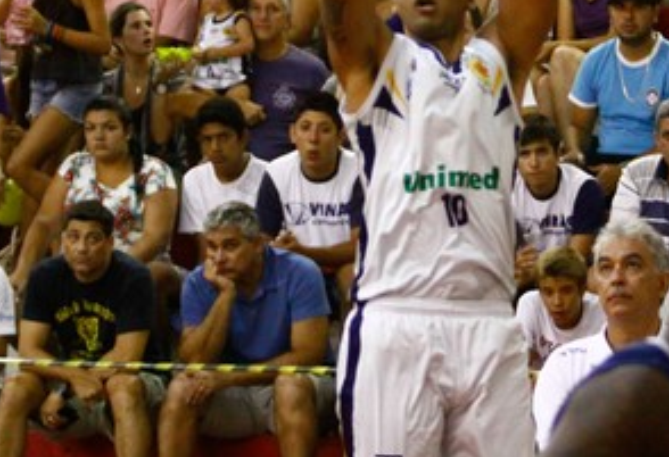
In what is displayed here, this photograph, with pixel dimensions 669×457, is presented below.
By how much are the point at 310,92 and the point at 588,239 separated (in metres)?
1.98

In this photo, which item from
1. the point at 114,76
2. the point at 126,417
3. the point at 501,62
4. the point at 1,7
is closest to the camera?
the point at 1,7

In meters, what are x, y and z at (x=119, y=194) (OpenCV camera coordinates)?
(-1.03, -0.17, 12.55)

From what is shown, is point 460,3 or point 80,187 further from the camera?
point 80,187

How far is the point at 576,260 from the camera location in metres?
11.0

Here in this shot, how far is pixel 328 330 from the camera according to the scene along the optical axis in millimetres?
11614

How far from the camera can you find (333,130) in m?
12.1

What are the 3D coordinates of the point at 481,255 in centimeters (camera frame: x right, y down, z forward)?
(41, 8, 723)

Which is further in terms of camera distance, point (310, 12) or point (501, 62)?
point (310, 12)

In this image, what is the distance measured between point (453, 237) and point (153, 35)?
6291 millimetres

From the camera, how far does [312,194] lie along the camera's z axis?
40.0 ft

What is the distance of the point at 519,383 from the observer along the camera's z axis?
725 centimetres

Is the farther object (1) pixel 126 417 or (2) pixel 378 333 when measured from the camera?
(1) pixel 126 417

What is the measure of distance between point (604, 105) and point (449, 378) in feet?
18.7

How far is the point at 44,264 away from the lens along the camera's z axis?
464 inches

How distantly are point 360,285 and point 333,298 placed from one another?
4664 mm

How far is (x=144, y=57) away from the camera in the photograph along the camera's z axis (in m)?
13.2

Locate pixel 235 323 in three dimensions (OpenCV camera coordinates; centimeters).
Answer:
(-44, 42, 1161)

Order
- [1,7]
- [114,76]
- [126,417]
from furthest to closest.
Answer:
[114,76] > [126,417] > [1,7]

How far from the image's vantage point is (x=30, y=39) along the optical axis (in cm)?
1343

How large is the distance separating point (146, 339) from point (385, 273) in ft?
14.9

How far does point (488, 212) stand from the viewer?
285 inches

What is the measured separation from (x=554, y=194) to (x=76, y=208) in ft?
7.12
